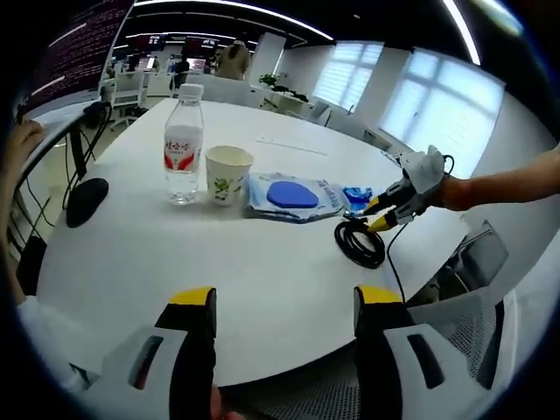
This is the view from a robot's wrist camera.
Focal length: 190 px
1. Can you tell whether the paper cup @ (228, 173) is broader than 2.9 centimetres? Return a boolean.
true
